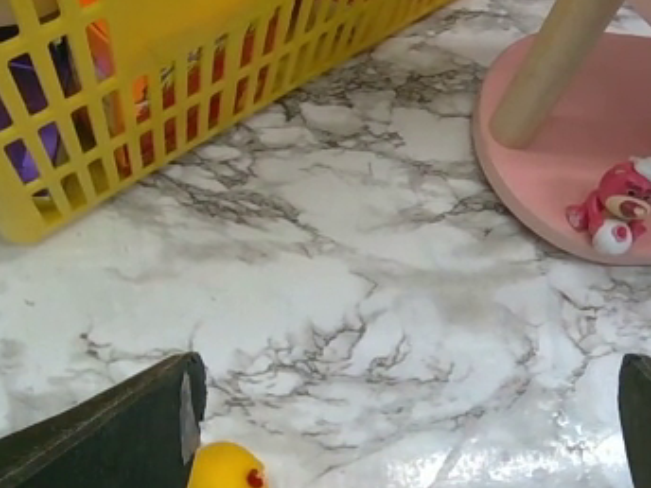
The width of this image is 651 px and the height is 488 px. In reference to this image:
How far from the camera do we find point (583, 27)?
365 mm

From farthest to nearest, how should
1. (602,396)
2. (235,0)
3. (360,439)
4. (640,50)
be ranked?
1. (640,50)
2. (602,396)
3. (360,439)
4. (235,0)

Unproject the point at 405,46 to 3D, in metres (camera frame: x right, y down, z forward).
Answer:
(0.058, -0.138, 0.522)

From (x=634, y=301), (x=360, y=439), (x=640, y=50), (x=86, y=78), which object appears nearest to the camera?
(x=86, y=78)

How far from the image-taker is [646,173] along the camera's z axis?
393 millimetres

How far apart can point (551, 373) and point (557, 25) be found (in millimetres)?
198

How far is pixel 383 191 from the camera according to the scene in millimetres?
466

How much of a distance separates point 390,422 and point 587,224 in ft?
0.546

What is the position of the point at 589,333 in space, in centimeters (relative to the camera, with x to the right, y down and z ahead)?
(16.4, 5.6, 44.2)

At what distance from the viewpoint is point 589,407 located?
0.419 m

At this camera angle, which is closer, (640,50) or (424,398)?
(424,398)

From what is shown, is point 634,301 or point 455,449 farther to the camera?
point 634,301

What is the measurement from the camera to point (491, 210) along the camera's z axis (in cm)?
47.1

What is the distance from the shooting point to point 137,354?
40.1 cm

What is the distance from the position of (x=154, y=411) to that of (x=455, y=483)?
29.6cm

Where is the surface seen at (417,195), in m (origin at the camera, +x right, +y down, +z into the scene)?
(0.059, -0.030, 0.468)

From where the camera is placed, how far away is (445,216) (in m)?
0.465

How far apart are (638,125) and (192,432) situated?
431 millimetres

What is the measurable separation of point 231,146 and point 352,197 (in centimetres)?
7.9

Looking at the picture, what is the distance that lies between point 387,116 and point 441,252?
102 mm

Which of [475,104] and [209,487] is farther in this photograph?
[475,104]

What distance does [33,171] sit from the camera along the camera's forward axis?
35.2cm

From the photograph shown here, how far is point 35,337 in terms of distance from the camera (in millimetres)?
398
